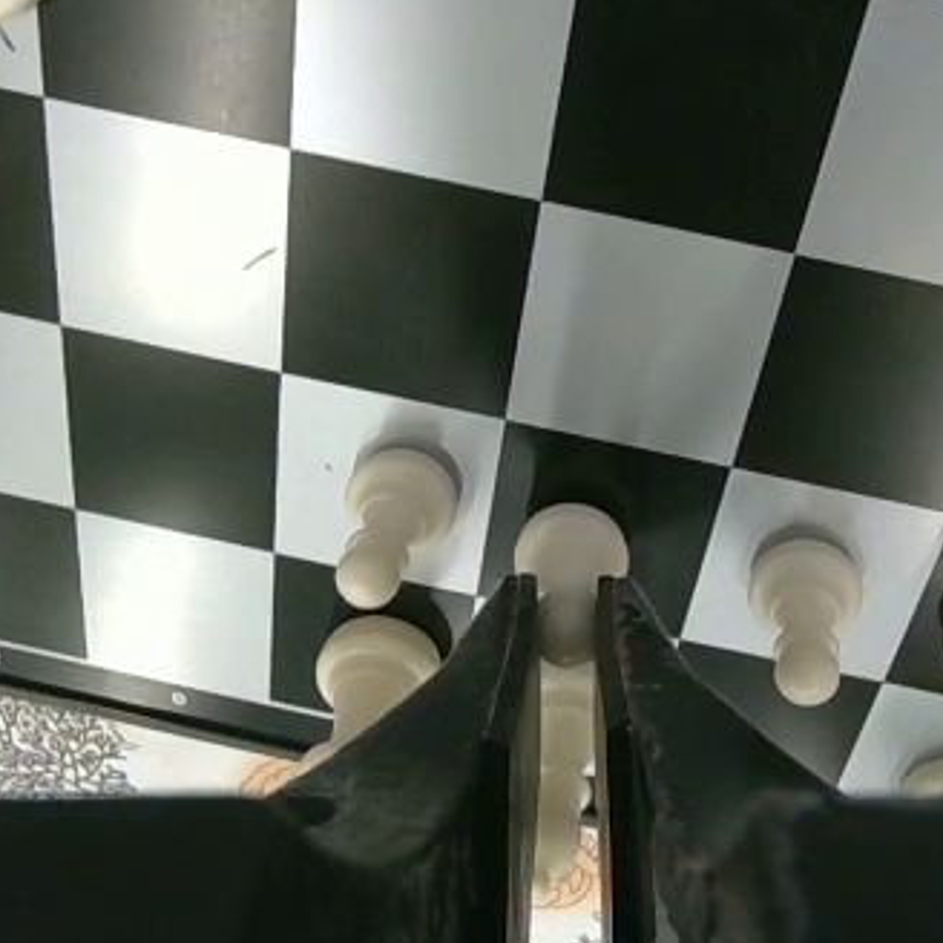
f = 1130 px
- To get the board located at (938, 168) to the cream-white pawn located at (803, 582), which way does it have to go in the frame: down or up?
- Down
- Must the board located at (938, 168) go left or right to be in the horizontal centre of the picture?
- Left
- Is the measured width of the cream-white pawn located at (803, 582) above 0.03 meters?
- No
